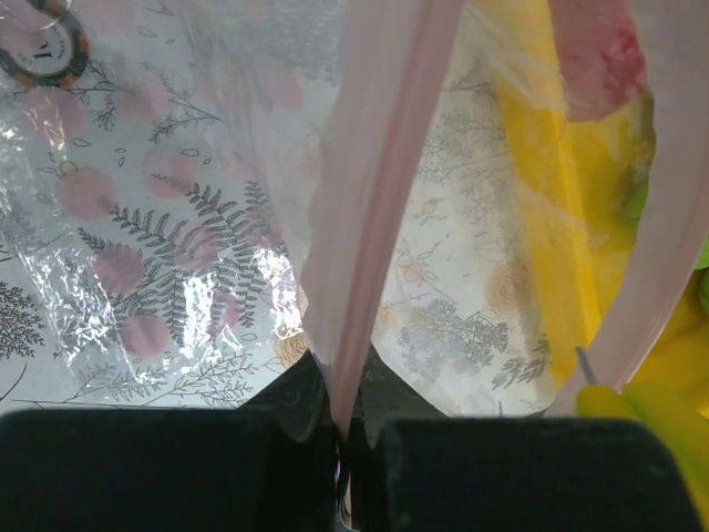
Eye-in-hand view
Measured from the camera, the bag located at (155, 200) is 9.8 in away.
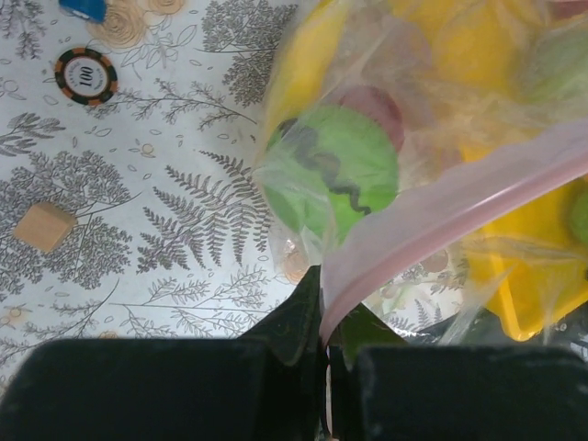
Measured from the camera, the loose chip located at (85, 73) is 11.8 in away.
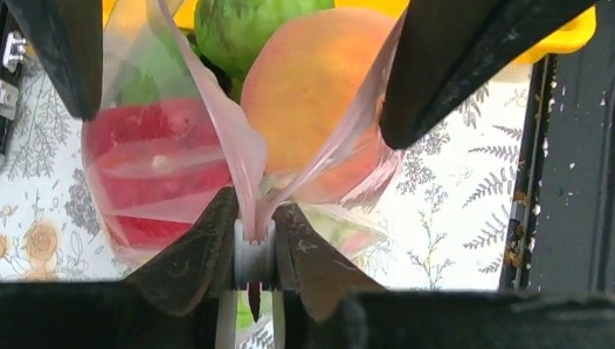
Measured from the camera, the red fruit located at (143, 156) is 6.9 in away.
